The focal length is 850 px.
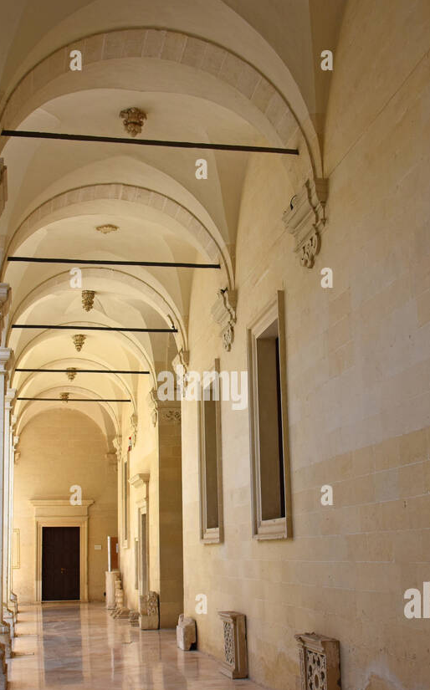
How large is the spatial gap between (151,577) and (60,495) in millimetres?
12298

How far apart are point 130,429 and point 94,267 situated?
30.0ft

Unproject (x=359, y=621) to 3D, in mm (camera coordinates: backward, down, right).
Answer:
(-6427, 2145, 1121)

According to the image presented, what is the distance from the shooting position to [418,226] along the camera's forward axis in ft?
18.9

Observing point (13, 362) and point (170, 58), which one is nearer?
point (170, 58)

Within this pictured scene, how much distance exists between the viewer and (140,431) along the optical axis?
20911 mm

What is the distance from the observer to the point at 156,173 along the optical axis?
36.9ft

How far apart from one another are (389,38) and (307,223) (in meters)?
1.87

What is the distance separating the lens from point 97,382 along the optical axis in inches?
1015

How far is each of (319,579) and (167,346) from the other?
10818 mm

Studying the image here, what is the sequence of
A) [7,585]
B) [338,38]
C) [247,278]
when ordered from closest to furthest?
1. [338,38]
2. [247,278]
3. [7,585]

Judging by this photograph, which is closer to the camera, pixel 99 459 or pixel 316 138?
pixel 316 138

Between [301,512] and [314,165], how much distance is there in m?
3.21

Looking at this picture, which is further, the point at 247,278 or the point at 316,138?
the point at 247,278

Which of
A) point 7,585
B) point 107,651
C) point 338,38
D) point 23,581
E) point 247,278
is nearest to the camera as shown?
point 338,38

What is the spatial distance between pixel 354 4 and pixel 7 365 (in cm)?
942

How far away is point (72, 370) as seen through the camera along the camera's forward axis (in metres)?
21.3

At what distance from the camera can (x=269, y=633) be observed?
29.6 feet

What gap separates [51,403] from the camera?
29343 mm

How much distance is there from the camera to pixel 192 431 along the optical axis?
14.0m

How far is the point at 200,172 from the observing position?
1100 centimetres

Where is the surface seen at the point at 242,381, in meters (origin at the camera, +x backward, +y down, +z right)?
(-10.81, 0.47, 0.35)

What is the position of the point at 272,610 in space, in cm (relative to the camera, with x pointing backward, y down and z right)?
(-895, 287, 62)
